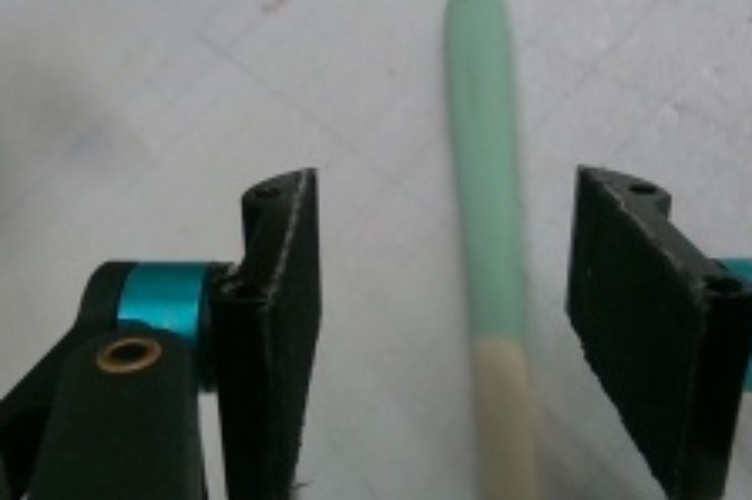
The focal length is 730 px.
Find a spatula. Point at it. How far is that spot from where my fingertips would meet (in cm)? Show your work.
Where the fingertips would meet: at (430, 241), depth ≈ 11.2 cm
Spatula: at (485, 216), depth ≈ 15.2 cm
Forward = object depth - fingertip depth = 15.2 - 11.2 = 4.0 cm
Right of the fingertips ≈ 1.4 cm
Down from the fingertips ≈ -0.3 cm
Distance = sqrt(forward^2 + right^2 + down^2) = sqrt(4.0^2 + 1.4^2 + (-0.3)^2) = 4.2 cm
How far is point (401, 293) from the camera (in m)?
0.153
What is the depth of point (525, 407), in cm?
12.7
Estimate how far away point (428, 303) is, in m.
0.149
